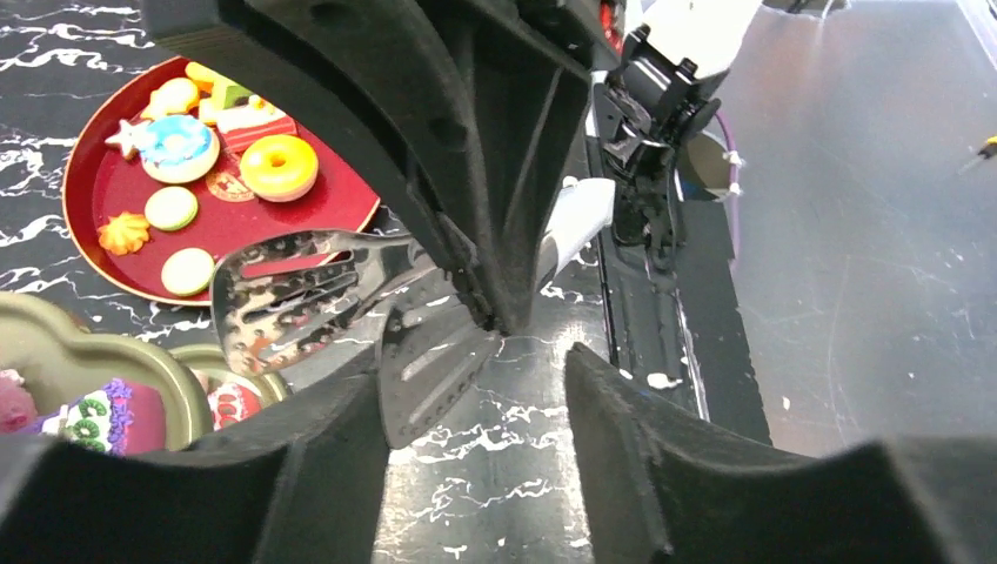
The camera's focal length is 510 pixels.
Please check if the yellow donut located at 279,165's width goes beyond 16 cm. Return a boolean.
False
